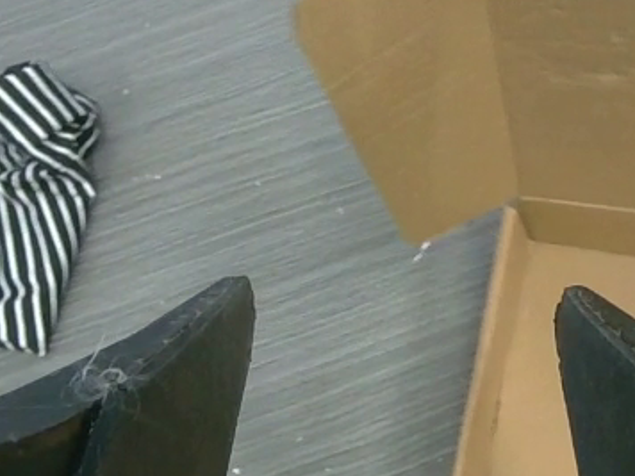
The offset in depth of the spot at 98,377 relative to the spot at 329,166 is -339 mm.
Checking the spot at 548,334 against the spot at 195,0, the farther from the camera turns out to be the spot at 195,0.
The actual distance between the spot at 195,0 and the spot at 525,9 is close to 340 mm.
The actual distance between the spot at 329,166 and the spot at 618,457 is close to 345 mm.
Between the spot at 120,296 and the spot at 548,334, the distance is 249 mm.
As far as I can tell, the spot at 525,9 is 214 mm from the camera.
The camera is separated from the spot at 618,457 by 101 mm.
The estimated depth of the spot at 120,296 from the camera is 432 mm.
